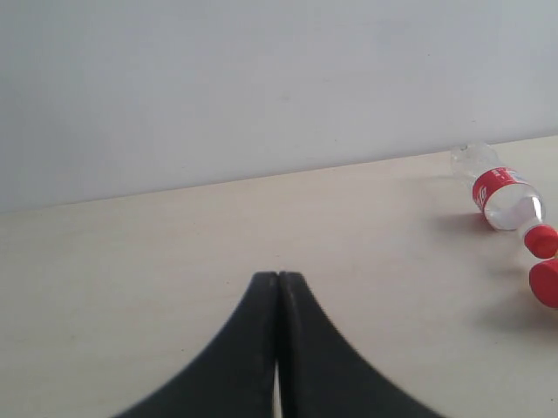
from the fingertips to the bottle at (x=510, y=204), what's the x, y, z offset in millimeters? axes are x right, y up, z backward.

(255, 16, -358)

